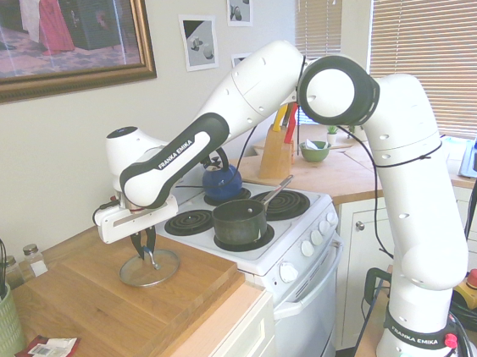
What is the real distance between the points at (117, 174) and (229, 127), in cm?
29.5
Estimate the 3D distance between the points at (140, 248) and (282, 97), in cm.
53.0
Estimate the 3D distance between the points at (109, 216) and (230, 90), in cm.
40.7
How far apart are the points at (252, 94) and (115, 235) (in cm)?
47.0
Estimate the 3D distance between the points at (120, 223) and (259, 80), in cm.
46.9
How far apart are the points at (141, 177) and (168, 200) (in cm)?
22.8
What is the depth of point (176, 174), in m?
0.64
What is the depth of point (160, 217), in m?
0.87
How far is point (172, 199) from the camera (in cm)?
86.6
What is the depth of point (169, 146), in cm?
62.2
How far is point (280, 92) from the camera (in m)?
0.59
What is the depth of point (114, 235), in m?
0.81
